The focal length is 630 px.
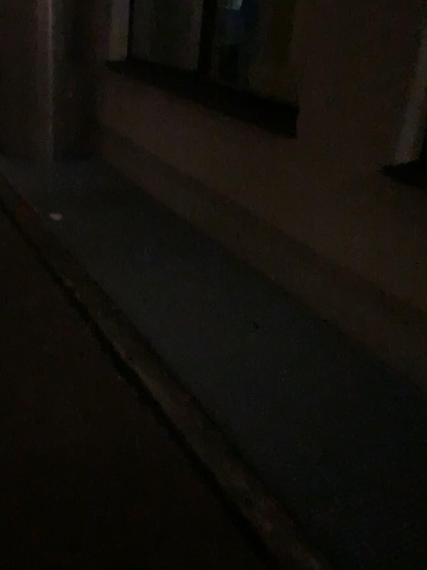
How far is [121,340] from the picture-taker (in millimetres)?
2754

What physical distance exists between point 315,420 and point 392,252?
83 cm

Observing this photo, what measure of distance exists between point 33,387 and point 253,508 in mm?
978

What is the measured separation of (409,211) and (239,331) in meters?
0.92

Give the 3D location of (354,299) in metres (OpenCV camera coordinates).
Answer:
(0.66, 0.07, 2.97)

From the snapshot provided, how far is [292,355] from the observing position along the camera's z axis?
9.11 feet

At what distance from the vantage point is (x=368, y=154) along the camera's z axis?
2.78 metres

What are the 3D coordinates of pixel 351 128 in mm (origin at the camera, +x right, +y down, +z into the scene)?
(624, -709, 2854)

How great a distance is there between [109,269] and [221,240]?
84 cm

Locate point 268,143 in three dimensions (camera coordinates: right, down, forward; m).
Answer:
(0.30, -0.77, 3.41)

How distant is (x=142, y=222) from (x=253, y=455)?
7.47 ft

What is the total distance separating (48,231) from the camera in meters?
3.79

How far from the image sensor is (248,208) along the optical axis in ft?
11.9

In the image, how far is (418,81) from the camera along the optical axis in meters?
2.49

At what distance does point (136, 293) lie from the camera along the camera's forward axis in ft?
10.4

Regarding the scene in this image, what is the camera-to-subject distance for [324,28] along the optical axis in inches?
115

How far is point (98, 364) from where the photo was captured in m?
2.58
